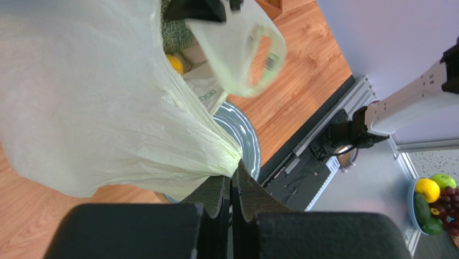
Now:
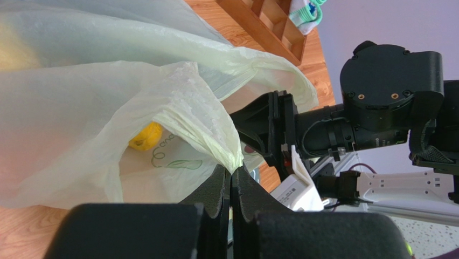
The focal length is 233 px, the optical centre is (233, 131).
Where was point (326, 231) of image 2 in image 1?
on the gripper
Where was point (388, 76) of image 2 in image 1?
moved
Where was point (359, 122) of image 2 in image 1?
moved
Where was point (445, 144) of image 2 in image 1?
moved
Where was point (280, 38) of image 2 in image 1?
out of view
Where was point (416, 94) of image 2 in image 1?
moved
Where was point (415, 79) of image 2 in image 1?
moved
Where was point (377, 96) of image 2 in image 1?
moved
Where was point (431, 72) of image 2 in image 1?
moved
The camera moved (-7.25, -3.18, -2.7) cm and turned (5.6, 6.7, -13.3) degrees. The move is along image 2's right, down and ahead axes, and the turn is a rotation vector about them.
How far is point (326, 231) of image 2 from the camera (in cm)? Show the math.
Same point in image 1: it moves with the camera, so can't triangulate
Estimated depth: about 3.1 cm
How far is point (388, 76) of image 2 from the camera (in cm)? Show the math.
Same point in image 1: it moved, so can't triangulate
Estimated depth: about 17.8 cm
